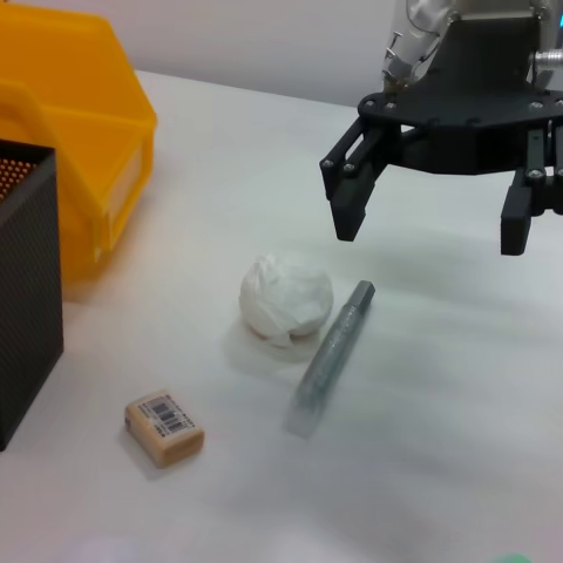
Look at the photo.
distance from camera to the eraser ... 31 cm.
the eraser real width ... 2 cm.
the eraser len ... 3 cm.
